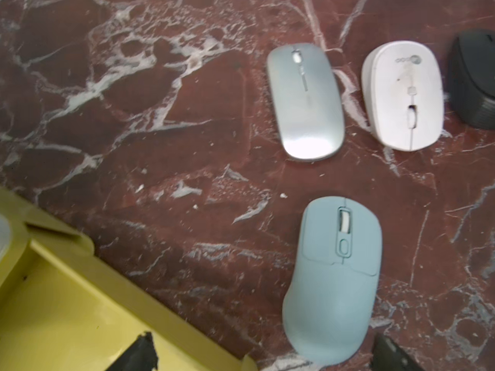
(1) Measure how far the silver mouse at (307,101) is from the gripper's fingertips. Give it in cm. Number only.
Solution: 17.9
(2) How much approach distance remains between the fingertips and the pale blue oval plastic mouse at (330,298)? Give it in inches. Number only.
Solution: 2.4
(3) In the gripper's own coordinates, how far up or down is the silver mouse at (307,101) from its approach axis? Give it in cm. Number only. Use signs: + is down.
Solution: -6.1
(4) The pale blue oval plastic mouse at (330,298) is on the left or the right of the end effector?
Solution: right
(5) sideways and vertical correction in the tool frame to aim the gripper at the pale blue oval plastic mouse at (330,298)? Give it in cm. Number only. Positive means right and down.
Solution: 4.3, 3.8
